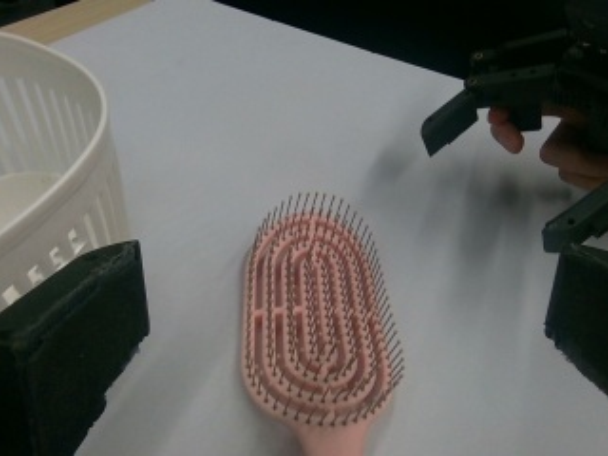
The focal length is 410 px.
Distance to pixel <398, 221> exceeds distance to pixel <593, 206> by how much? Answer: 93 mm
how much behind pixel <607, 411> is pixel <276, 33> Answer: 246 mm
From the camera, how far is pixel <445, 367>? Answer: 209 mm
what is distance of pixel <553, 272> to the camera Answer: 266 mm
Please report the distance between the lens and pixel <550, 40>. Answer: 237 mm
